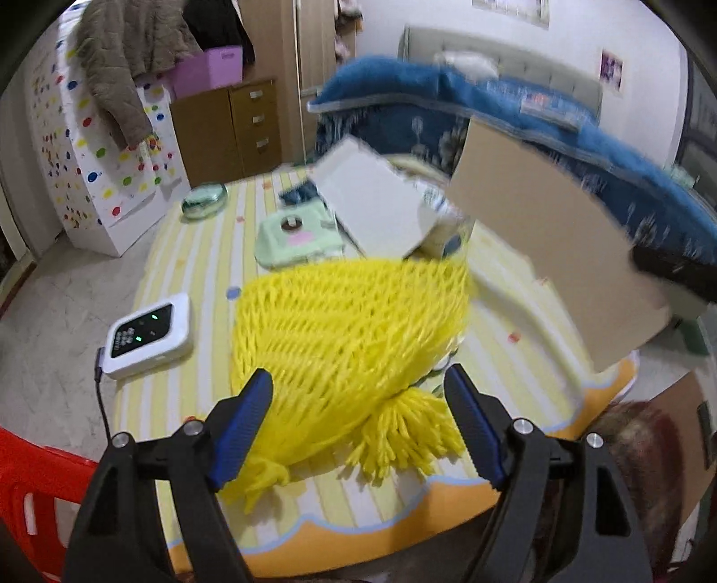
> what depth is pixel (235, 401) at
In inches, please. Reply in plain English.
Relative to the camera, pixel (235, 401) sits at a depth of 3.4 inches.
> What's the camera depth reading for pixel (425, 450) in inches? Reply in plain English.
From the viewpoint of this photo, pixel (425, 450) is 5.1 inches away.
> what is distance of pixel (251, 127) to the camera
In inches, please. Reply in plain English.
Along the camera's viewing axis, pixel (251, 127) is 44.5 inches out.
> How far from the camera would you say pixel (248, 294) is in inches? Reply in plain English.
Along the camera's viewing axis, pixel (248, 294) is 7.4 inches out.
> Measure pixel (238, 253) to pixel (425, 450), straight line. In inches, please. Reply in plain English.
The distance of pixel (238, 253) from pixel (425, 450) is about 9.4 inches.
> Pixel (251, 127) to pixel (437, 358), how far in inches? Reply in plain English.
Pixel (251, 127) and pixel (437, 358) sit about 57.9 inches from each other.
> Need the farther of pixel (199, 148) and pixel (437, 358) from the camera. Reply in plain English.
Between pixel (199, 148) and pixel (437, 358), the more distant from the lens is pixel (199, 148).
